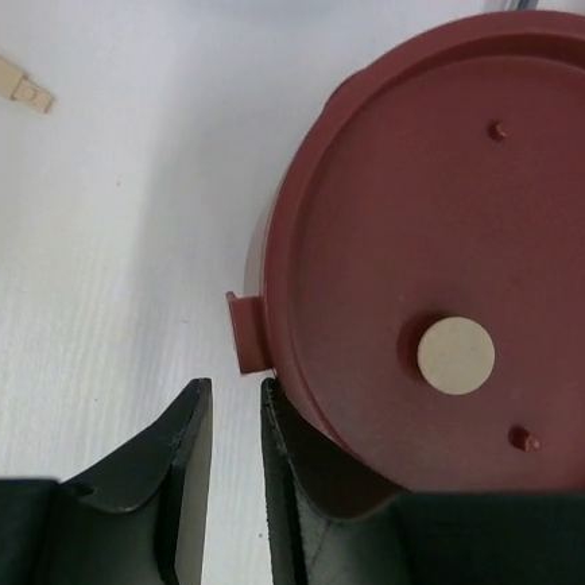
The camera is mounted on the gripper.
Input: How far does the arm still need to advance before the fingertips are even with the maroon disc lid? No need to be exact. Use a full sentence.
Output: Along the gripper's pointing direction, the maroon disc lid lies ahead of the fingertips by 4 cm.
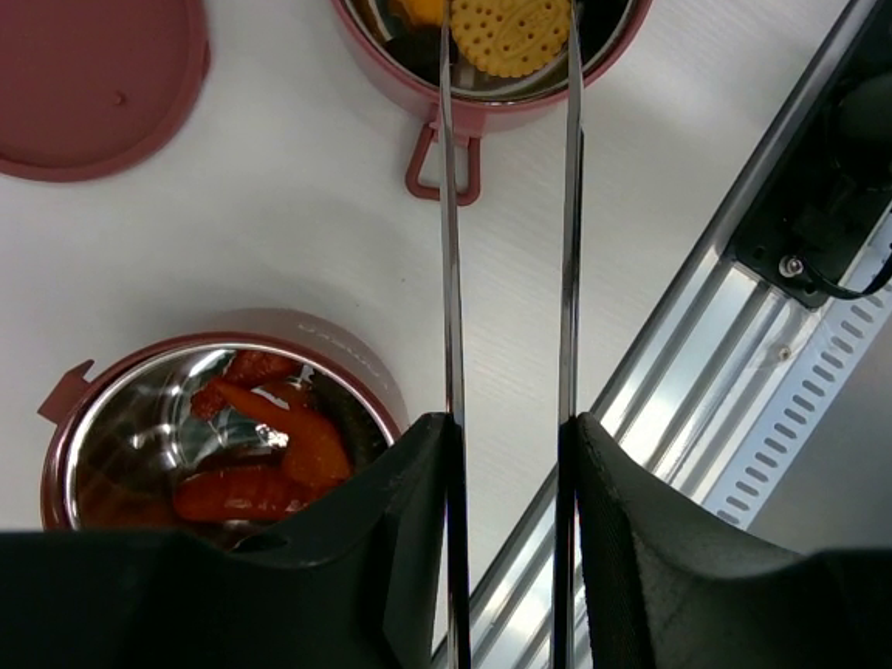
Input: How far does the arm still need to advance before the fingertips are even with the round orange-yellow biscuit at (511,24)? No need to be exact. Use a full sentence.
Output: Along the gripper's pointing direction, the round orange-yellow biscuit at (511,24) lies ahead of the fingertips by 16 cm.
